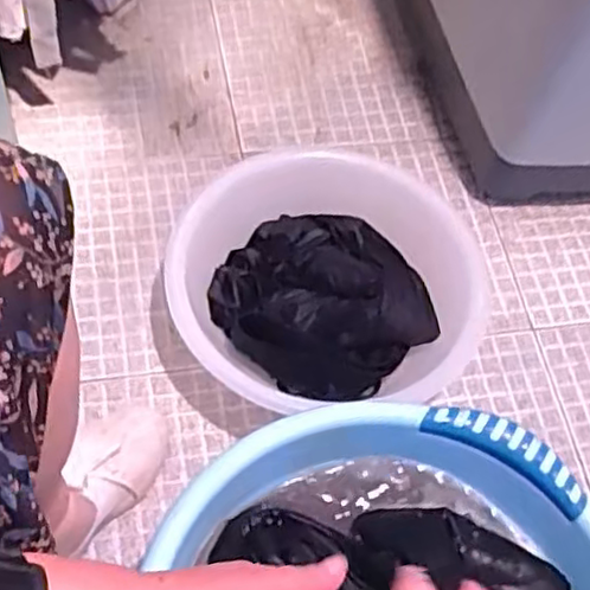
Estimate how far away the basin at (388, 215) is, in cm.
84.0
